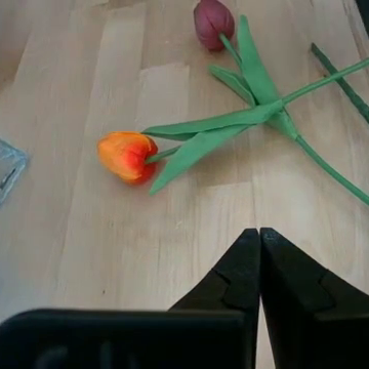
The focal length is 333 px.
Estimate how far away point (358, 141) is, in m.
0.23
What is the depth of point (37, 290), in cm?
23.2
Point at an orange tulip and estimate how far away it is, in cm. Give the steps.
Pixel: (128, 154)
Opposite edges: (127, 131), (127, 182)
Span in the image = 182 − 131 = 51 px
Actual span ≈ 3.6 cm
Depth = focal length × actual span ÷ span in the image = 333 × 3.6 ÷ 51 = 23.5 cm
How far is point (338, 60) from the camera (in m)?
0.27
